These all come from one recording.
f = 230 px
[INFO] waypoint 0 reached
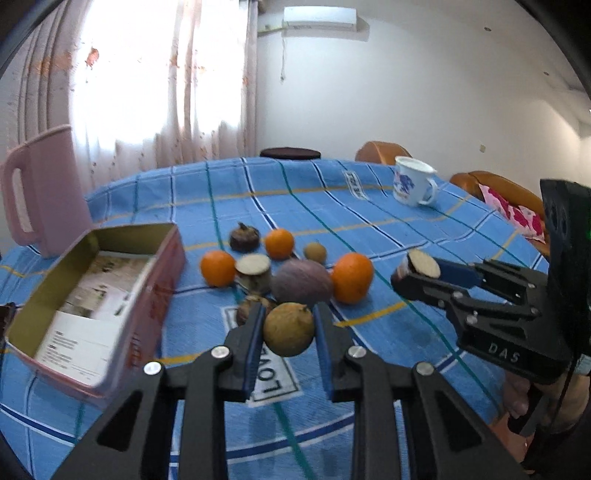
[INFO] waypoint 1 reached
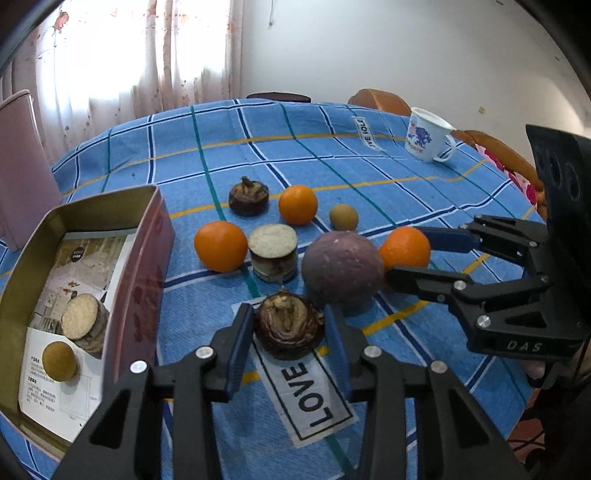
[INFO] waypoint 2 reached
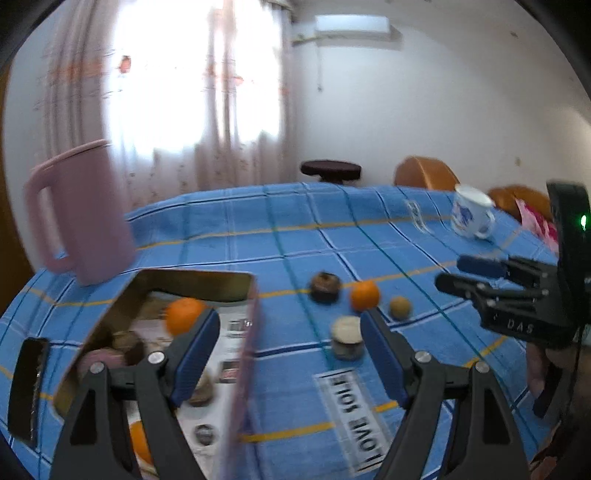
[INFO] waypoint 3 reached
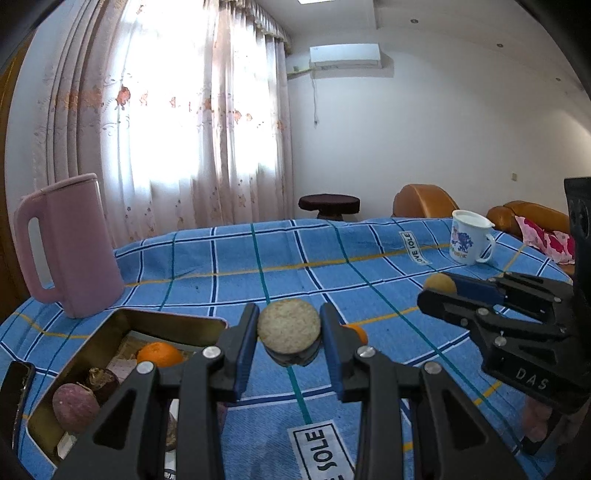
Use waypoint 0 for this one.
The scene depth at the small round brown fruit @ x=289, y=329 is 10.0 centimetres.
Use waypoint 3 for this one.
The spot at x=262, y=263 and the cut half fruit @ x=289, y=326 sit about 28.4 centimetres from each other.
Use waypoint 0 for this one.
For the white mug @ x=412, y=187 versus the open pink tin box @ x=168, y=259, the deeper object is the white mug.
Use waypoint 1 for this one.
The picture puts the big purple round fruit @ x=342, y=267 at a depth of 11.6 centimetres.
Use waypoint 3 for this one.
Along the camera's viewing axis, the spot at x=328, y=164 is 241.3 centimetres out.
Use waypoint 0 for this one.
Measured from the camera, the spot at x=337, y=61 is 177.4 centimetres away.
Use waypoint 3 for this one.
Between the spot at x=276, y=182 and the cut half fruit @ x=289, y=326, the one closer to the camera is the cut half fruit @ x=289, y=326.
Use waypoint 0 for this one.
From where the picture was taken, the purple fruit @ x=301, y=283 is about 16.9 centimetres away.
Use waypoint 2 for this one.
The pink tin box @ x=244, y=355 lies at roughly 14.7 centimetres from the camera.
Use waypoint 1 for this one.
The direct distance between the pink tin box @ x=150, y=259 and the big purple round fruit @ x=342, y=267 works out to 11.8 centimetres.
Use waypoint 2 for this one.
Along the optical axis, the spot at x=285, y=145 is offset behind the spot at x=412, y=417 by 215.0 centimetres.
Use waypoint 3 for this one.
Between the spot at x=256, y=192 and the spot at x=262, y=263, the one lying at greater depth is the spot at x=256, y=192.
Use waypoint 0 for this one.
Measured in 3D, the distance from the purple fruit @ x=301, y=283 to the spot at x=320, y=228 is 17.4 centimetres.
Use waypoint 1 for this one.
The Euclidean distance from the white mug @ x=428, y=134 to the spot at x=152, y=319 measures 50.3 centimetres.
